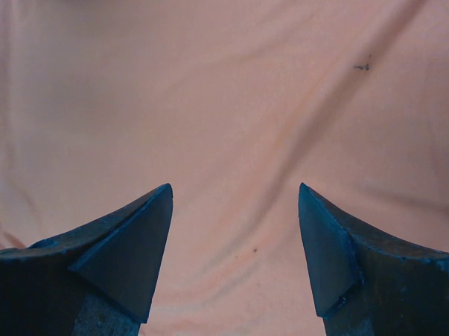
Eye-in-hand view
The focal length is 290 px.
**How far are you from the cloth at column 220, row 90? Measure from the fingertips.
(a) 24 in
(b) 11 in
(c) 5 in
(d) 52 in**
c

